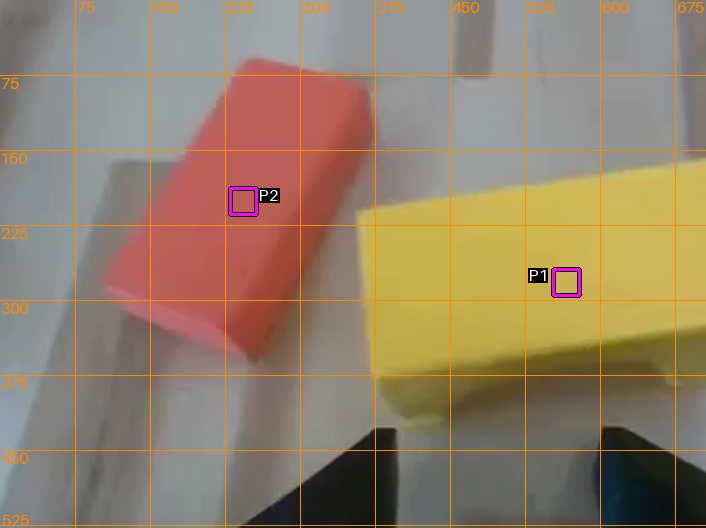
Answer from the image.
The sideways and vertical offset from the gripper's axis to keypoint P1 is 8 mm right and 32 mm up.
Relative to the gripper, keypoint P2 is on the left.
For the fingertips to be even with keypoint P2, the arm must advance 26 mm.
